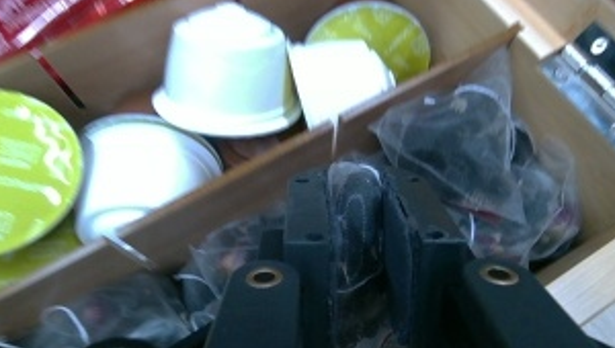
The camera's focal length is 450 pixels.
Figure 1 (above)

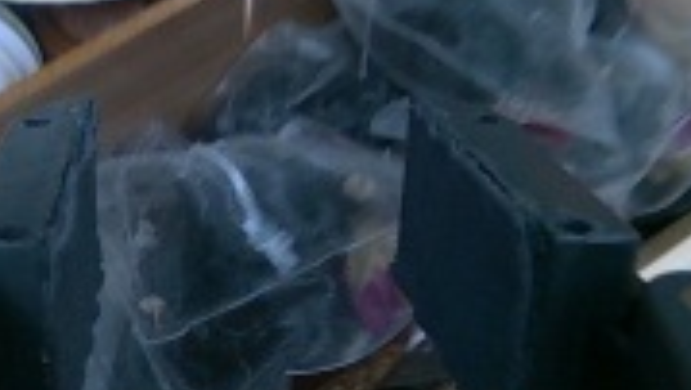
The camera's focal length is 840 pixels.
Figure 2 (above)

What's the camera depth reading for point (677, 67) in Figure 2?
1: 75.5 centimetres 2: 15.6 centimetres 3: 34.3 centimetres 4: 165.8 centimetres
2
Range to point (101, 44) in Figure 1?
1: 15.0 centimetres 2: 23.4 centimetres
1
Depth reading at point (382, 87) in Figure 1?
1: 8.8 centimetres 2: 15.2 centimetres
2
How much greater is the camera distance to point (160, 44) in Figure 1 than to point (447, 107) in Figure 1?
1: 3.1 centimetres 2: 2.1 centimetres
1
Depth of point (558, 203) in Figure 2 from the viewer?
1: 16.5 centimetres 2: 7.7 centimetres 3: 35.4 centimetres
2
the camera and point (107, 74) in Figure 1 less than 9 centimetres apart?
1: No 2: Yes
1
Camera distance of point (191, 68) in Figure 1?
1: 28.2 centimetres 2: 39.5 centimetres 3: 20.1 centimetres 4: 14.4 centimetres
4
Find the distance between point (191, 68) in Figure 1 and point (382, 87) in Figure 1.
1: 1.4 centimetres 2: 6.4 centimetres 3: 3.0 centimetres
2
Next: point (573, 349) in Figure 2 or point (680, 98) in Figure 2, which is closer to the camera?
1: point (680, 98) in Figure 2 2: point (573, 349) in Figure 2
2
